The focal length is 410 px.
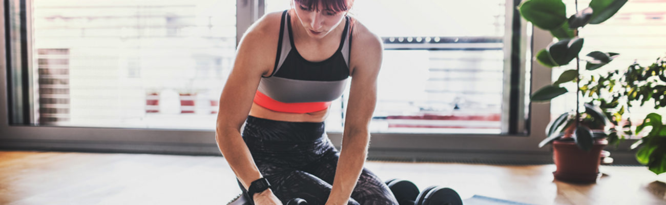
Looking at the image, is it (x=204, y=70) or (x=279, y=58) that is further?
(x=204, y=70)

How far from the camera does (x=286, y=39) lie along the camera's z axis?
3.41 ft

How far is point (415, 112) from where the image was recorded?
231 centimetres

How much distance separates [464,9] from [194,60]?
1607 millimetres

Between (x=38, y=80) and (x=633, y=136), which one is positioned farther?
(x=38, y=80)

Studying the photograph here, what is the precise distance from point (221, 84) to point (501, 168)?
1.64 m

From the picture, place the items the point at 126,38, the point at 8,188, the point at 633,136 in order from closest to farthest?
the point at 8,188 < the point at 633,136 < the point at 126,38

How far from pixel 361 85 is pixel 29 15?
250cm

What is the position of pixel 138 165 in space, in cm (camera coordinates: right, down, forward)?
(-96, 31, 200)

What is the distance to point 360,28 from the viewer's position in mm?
1128

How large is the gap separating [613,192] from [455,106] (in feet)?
2.95

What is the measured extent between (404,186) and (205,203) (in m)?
0.67

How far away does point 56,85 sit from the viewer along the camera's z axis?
2.59 meters

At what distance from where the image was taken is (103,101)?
8.45 ft

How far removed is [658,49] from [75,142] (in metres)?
3.34

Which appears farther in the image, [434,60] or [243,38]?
[434,60]

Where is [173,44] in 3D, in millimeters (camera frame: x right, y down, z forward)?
(-977, -353, 2482)

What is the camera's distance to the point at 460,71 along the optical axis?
226cm

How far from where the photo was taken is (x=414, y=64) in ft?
7.51

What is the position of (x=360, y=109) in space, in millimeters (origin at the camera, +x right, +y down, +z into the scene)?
(73, 18, 1076)

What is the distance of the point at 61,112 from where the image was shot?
2609 mm

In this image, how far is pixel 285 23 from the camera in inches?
41.4

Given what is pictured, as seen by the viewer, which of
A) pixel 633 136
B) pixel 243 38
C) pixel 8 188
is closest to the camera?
pixel 243 38
